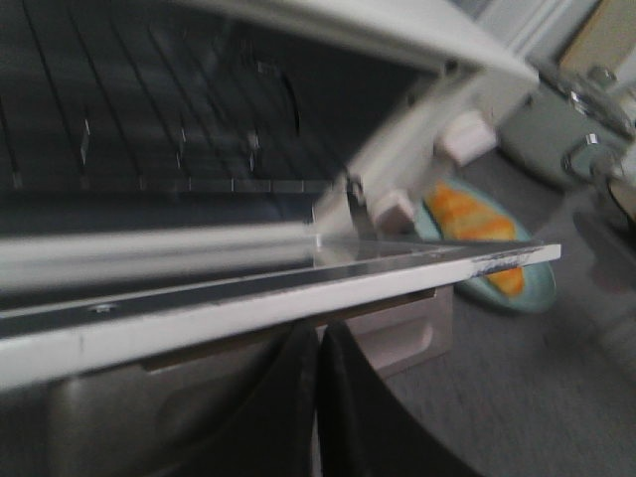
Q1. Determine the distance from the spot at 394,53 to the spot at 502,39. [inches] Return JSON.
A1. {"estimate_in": 30.2}

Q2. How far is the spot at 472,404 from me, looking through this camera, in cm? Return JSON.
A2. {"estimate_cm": 35.1}

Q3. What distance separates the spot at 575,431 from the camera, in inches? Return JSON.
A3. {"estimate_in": 15.3}

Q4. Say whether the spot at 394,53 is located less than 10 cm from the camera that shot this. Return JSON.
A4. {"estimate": false}

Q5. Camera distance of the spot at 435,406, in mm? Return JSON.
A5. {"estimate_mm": 333}

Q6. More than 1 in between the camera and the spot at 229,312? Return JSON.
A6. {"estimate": true}

